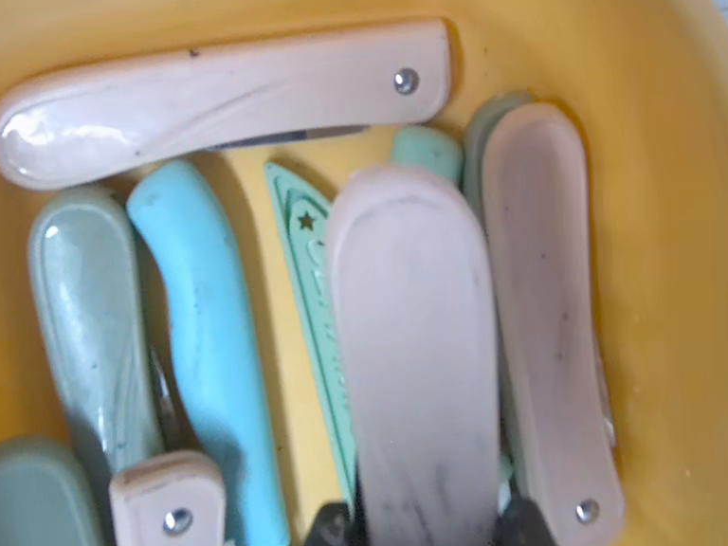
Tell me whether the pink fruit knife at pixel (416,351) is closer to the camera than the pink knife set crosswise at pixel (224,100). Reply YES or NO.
YES.
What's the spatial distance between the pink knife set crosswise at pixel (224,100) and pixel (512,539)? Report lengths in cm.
9.6 centimetres.
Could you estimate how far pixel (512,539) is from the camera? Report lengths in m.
0.089 metres.
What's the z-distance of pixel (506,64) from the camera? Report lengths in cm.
14.4 centimetres.
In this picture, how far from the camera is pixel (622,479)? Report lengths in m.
0.159 metres.
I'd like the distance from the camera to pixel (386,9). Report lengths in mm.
135 millimetres.
